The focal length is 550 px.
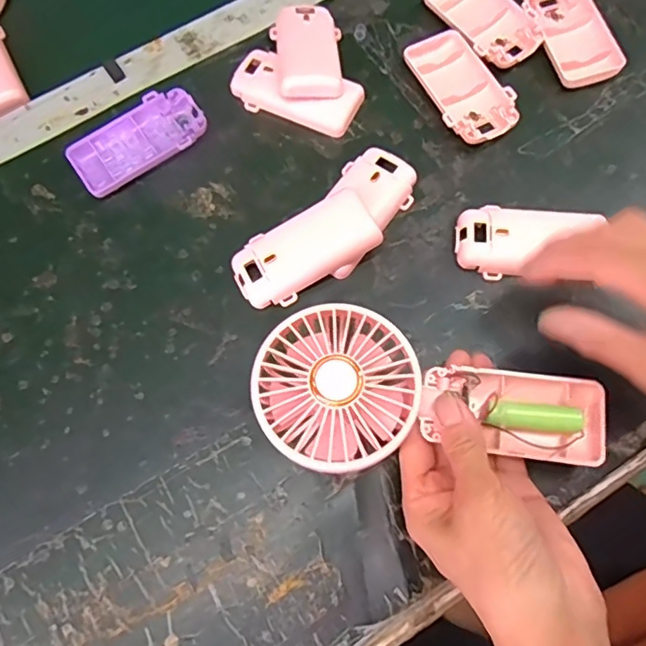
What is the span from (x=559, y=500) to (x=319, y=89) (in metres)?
0.304

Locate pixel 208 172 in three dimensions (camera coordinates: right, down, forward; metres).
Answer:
(-0.081, -0.106, 0.389)

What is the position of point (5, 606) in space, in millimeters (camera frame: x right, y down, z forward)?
(-174, 155, 301)

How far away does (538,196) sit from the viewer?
0.370 m

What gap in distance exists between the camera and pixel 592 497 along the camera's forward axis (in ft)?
1.012

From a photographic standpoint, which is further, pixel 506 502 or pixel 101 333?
pixel 101 333

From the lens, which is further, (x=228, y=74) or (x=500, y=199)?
(x=228, y=74)

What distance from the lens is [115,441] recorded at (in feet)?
1.082

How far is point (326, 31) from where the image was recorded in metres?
0.411

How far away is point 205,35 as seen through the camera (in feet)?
1.401

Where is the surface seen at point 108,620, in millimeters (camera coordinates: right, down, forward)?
(-115, 160, 297)

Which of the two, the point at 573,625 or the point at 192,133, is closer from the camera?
the point at 573,625

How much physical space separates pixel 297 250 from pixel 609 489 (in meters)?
0.227

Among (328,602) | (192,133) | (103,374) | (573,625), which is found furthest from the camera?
(192,133)

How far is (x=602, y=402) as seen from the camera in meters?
0.294

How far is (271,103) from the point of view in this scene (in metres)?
0.398

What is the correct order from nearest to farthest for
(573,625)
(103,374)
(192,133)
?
1. (573,625)
2. (103,374)
3. (192,133)

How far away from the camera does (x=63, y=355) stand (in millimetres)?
348

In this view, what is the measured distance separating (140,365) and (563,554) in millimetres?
255

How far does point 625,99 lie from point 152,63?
34.6 centimetres

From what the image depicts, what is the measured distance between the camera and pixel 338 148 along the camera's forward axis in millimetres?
391

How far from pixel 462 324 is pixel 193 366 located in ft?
0.558

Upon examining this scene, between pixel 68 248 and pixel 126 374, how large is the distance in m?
0.103
